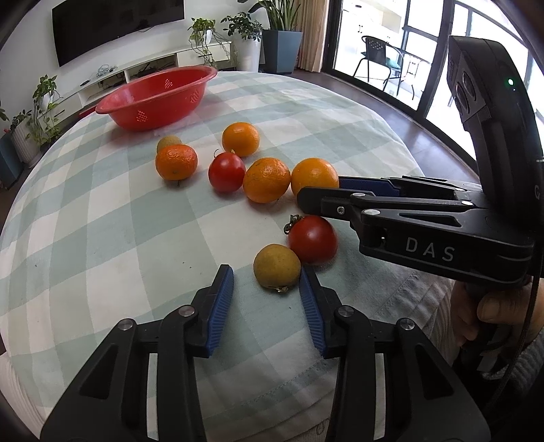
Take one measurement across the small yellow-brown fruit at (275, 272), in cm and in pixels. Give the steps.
Actual span ≈ 2.5 cm
Opposite edges: (270, 288), (284, 246)
Span in the image = √((284 - 270)² + (288 - 246)²) = 44 px
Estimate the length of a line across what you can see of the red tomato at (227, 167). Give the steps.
Actual span ≈ 3.3 cm
Opposite edges: (227, 152), (227, 192)
Span in the image = 192 - 152 = 40 px
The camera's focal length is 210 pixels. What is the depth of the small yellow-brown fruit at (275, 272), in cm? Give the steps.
Distance = focal length × actual span / span in the image = 210 × 2.5 / 44 = 11.9 cm
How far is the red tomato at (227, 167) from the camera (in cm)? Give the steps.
Distance = focal length × actual span / span in the image = 210 × 3.3 / 40 = 17.3 cm
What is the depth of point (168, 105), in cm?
21.5
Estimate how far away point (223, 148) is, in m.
0.215
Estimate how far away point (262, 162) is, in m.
0.155
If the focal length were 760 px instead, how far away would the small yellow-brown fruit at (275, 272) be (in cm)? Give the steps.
Distance = focal length × actual span / span in the image = 760 × 2.5 / 44 = 43.2 cm
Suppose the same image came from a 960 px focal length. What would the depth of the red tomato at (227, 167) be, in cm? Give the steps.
Distance = focal length × actual span / span in the image = 960 × 3.3 / 40 = 79.2 cm
